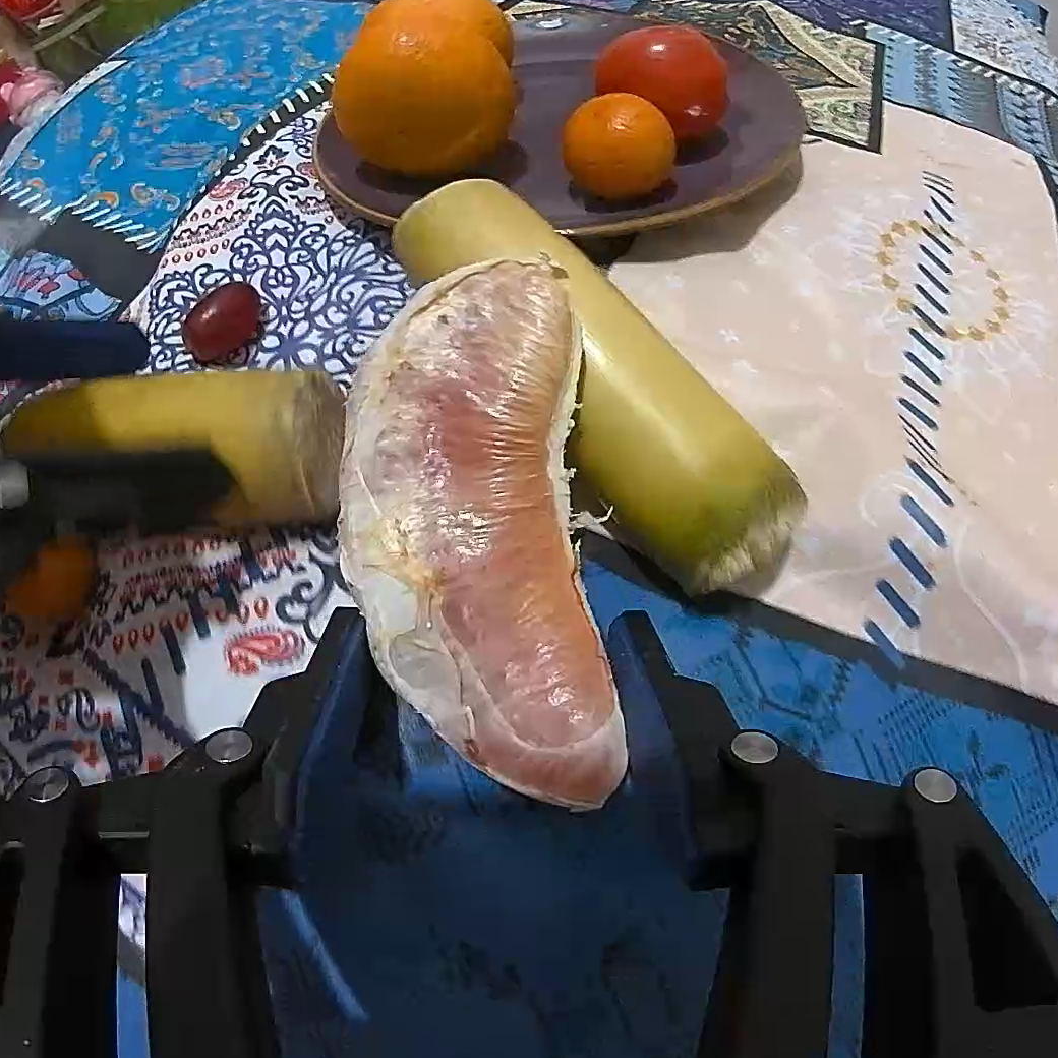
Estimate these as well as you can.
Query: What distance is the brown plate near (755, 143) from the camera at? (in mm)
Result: It's roughly 189 millimeters from the lens.
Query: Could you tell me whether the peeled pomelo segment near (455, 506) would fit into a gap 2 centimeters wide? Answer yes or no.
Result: No.
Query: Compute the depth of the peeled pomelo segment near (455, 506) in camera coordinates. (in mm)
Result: 111 millimeters from the camera.
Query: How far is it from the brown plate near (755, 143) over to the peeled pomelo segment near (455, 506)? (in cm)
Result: That's roughly 17.9 centimeters.
